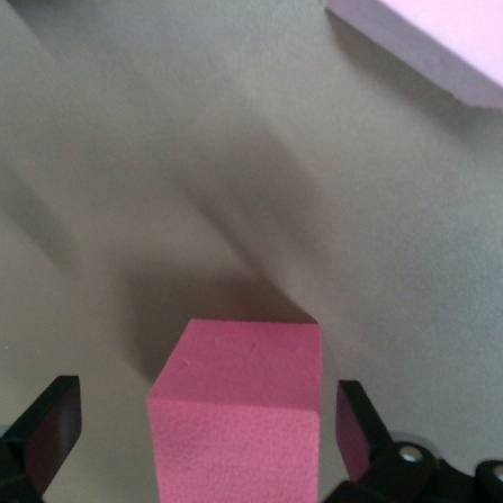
### Sorting objects by depth in ascending order, with depth measured from the camera, which comes first, the small matte pink foam cube at <234, 398> or the pink block at <499, 33>?
The pink block

### Making a two-panel strip of the small matte pink foam cube at <234, 398> and the pink block at <499, 33> arranged as they are in the photo, which panel goes on the left, the small matte pink foam cube at <234, 398> or the pink block at <499, 33>?
The small matte pink foam cube

### If this image were mirrored top-to-bottom, would the small matte pink foam cube at <234, 398> then be to the right or left of the pink block at <499, 33>?
Left

